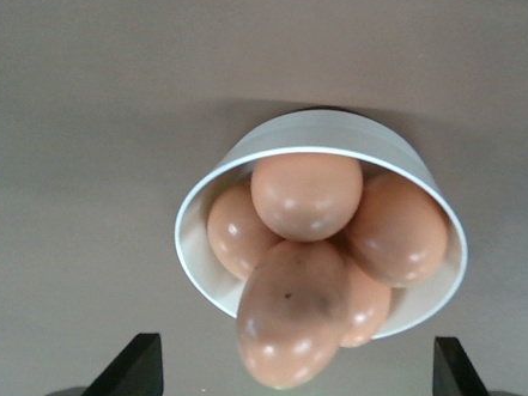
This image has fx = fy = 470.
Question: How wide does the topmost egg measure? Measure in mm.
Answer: 39

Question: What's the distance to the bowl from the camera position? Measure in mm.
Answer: 176

